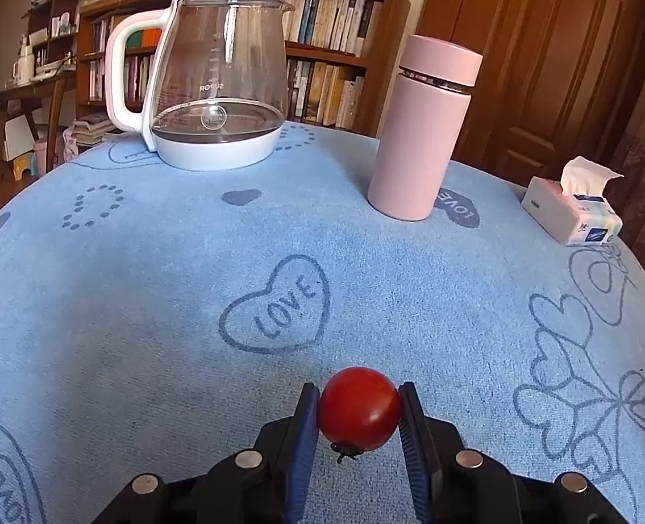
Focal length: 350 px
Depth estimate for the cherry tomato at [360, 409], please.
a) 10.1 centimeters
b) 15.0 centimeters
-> a
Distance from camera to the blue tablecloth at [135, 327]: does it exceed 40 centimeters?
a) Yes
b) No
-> b
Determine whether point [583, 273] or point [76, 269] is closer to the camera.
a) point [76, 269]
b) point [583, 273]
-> a
